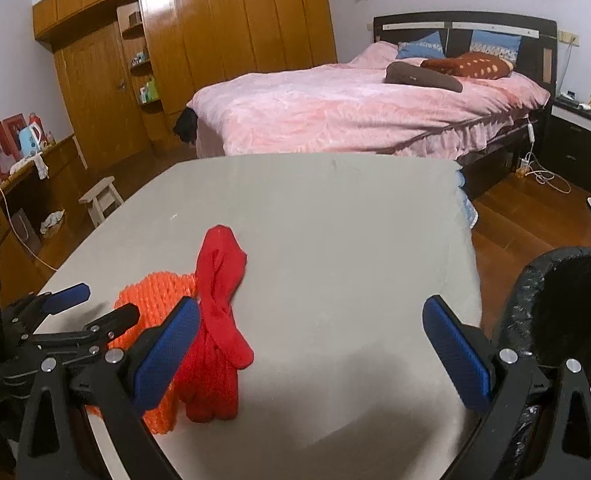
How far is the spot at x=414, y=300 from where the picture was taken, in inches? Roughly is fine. 8 in
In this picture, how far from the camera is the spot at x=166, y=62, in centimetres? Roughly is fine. 222 cm
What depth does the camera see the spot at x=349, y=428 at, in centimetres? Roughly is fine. 13 cm
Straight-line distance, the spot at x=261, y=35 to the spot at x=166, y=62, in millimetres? 1125 mm
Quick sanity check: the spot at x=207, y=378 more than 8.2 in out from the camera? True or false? False
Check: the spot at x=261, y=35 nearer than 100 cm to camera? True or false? False
